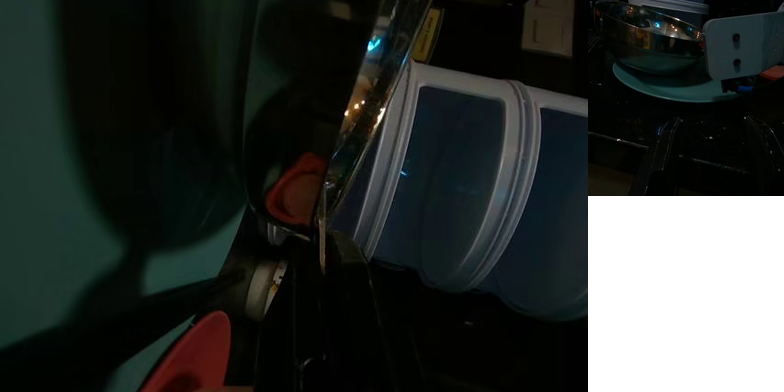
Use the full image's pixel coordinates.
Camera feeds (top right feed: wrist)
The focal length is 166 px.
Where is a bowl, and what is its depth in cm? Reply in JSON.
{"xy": [648, 37], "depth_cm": 18.7}
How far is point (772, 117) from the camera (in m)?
0.208
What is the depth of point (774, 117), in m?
0.208
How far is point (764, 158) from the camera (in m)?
0.075
